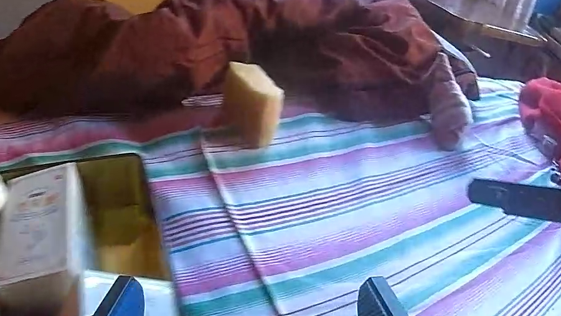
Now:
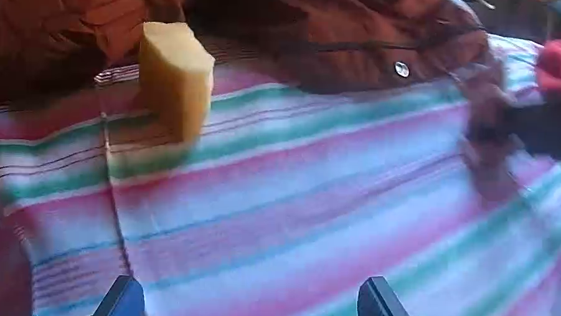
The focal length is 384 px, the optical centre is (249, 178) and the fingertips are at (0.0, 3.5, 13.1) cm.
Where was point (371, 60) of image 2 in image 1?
[384, 97]
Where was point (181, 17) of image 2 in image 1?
[249, 60]
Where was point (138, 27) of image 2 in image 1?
[221, 65]
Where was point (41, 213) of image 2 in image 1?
[161, 188]
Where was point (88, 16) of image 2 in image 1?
[190, 53]
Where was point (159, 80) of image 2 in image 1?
[244, 103]
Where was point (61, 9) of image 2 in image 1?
[172, 46]
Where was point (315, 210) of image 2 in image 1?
[354, 195]
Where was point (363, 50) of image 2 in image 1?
[379, 89]
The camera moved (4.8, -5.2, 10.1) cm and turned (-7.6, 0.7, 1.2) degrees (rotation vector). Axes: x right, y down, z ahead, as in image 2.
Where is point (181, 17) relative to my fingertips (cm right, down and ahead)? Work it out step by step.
In image 1: (249, 60)
Lens distortion: too large to triangulate
Estimated depth ≈ 30.1 cm
Right of the camera ≈ -5.8 cm
Down from the camera ≈ -13.6 cm
Offset = (right, down, depth) - fingertips = (-5.8, -13.6, 30.1) - (0.0, 3.5, 13.1) = (-5.8, -17.1, 17.0) cm
Would the fingertips close on that exact spot? no
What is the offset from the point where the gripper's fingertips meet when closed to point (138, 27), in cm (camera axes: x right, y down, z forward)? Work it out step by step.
In image 1: (221, 65)
Lens distortion: too large to triangulate
Estimated depth ≈ 28.0 cm
Right of the camera ≈ -8.9 cm
Down from the camera ≈ -12.0 cm
Offset = (right, down, depth) - fingertips = (-8.9, -12.0, 28.0) - (0.0, 3.5, 13.1) = (-8.9, -15.5, 14.9) cm
Would the fingertips close on that exact spot? no
